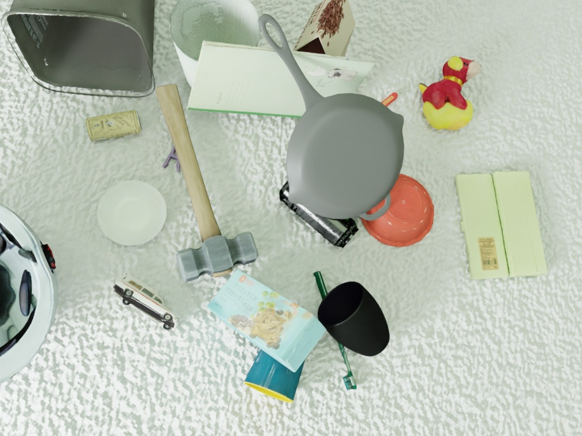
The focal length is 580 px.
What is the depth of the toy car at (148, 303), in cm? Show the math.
Endpoints: (115, 283), (176, 320)
True size ~ 10.8 cm
Size in pixels = sqrt((176 - 115)**2 + (320 - 283)**2) = 71 px
Distance = focal length * true size / size in pixels = 580 * 10.8 / 71 = 88.2 cm
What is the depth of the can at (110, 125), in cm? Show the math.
Endpoints: (87, 130), (139, 121)
True size ~ 8.5 cm
Size in pixels = sqrt((139 - 87)**2 + (130 - 121)**2) = 53 px
Distance = focal length * true size / size in pixels = 580 * 8.5 / 53 = 93.0 cm
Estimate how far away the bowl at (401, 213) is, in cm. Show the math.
Endpoints: (424, 187), (380, 242)
True size ~ 11.7 cm
Size in pixels = sqrt((424 - 380)**2 + (242 - 187)**2) = 70 px
Distance = focal length * true size / size in pixels = 580 * 11.7 / 70 = 96.9 cm
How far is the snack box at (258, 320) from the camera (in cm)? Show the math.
Endpoints: (222, 286), (312, 350)
True size ~ 15.9 cm
Size in pixels = sqrt((312 - 222)**2 + (350 - 286)**2) = 110 px
Distance = focal length * true size / size in pixels = 580 * 15.9 / 110 = 83.8 cm
